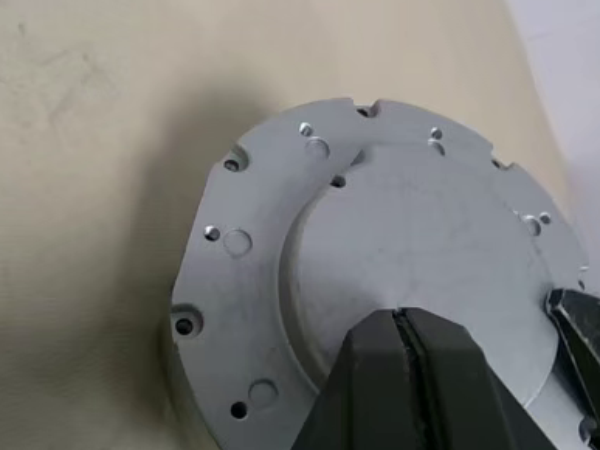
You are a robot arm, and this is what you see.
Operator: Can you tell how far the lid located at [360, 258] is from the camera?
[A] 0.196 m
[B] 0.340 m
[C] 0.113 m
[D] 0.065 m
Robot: [C] 0.113 m
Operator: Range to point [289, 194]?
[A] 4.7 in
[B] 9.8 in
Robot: [A] 4.7 in
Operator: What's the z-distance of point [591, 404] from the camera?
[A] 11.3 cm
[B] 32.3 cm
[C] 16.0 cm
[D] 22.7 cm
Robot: [A] 11.3 cm
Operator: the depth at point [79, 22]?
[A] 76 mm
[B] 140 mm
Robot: [B] 140 mm
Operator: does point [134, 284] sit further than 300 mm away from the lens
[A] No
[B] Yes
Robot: [A] No
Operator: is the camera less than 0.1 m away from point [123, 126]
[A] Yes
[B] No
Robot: [B] No
